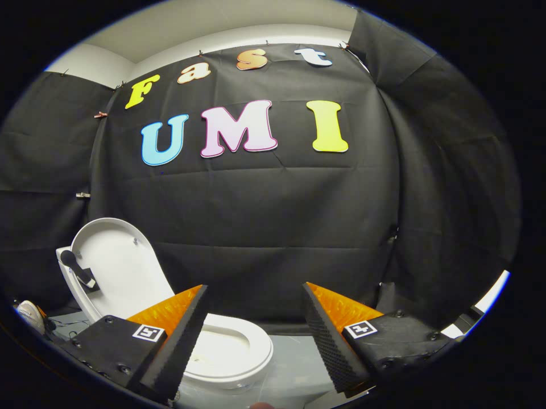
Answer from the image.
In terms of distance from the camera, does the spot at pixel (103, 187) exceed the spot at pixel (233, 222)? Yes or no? Yes
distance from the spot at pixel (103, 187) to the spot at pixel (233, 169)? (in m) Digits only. 0.998
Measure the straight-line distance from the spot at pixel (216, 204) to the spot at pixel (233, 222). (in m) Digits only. 0.121
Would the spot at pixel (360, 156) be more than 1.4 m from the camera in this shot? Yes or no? No
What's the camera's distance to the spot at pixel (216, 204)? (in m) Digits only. 0.777
